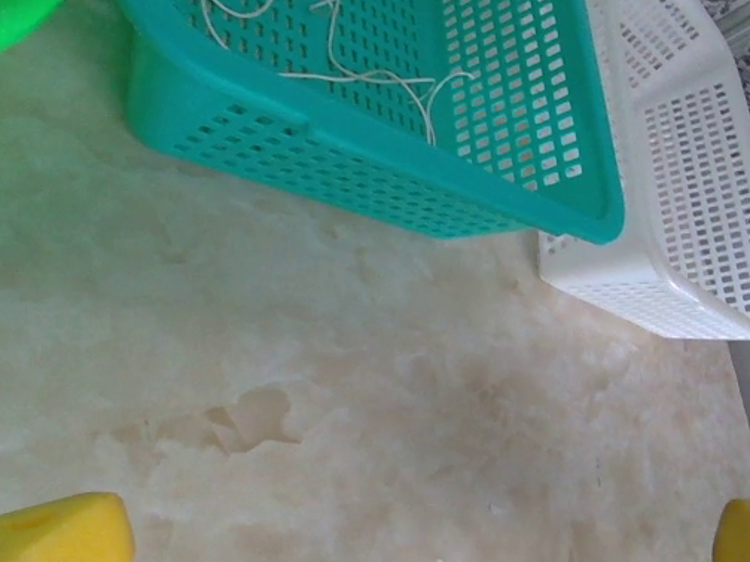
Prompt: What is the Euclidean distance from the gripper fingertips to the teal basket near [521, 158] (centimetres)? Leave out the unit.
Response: 29.4

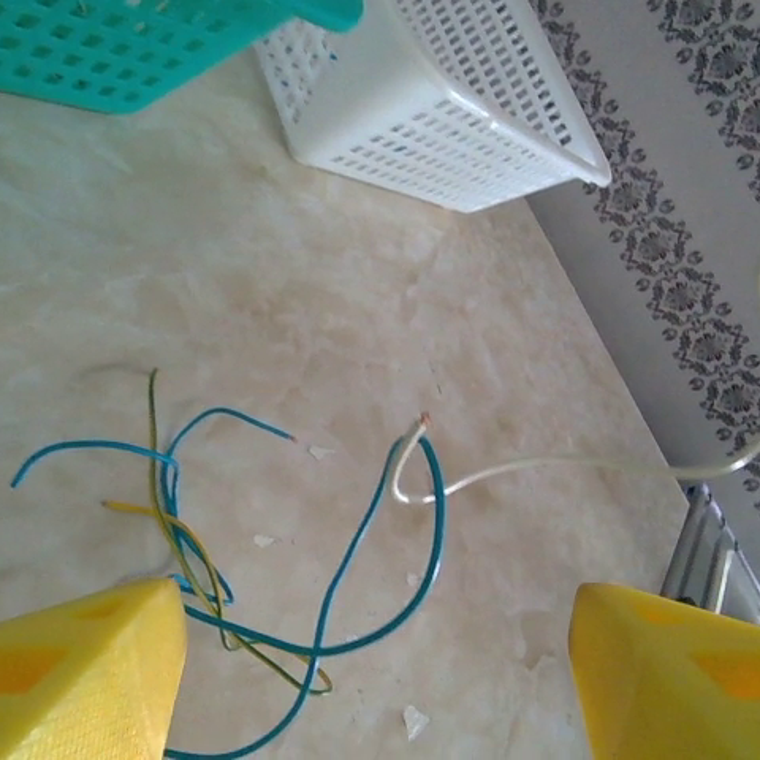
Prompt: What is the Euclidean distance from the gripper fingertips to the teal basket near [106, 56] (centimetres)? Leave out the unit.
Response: 21.4

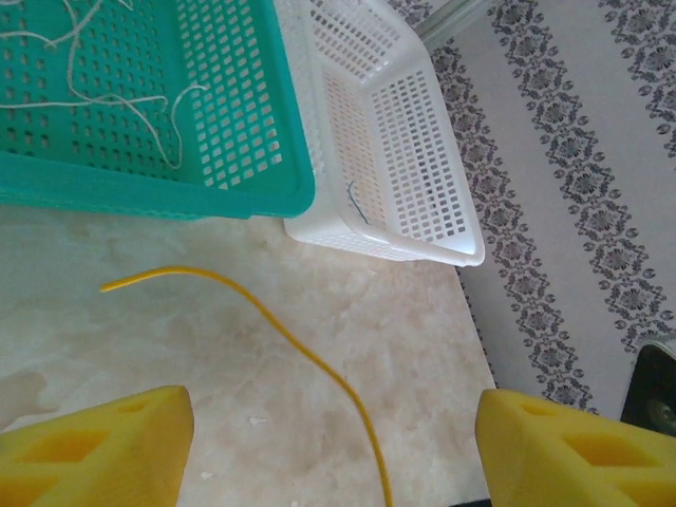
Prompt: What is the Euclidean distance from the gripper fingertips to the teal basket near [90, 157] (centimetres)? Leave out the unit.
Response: 27.8

